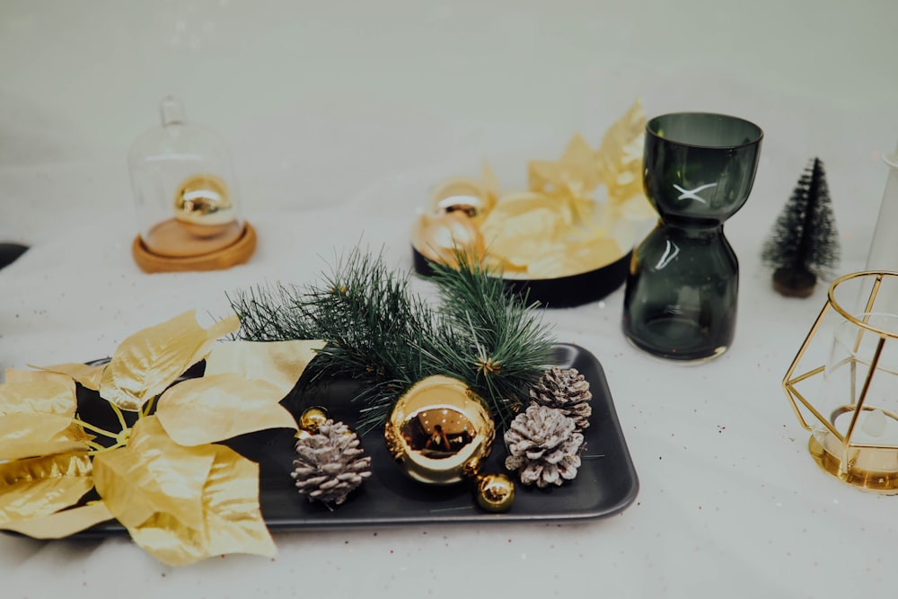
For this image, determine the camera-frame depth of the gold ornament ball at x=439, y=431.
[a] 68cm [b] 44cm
[a]
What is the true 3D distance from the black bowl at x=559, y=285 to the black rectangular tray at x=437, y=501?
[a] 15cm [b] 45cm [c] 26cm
[c]
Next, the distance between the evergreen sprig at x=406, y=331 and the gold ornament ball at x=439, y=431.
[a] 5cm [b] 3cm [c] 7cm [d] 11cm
[d]
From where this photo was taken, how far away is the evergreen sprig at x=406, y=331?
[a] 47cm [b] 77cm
[b]
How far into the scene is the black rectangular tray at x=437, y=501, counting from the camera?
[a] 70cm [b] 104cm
[a]
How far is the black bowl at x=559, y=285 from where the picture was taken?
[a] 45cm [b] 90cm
[b]
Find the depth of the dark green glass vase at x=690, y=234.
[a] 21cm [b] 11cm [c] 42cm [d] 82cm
[d]
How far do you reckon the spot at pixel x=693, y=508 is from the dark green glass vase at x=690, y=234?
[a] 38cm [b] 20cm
[b]
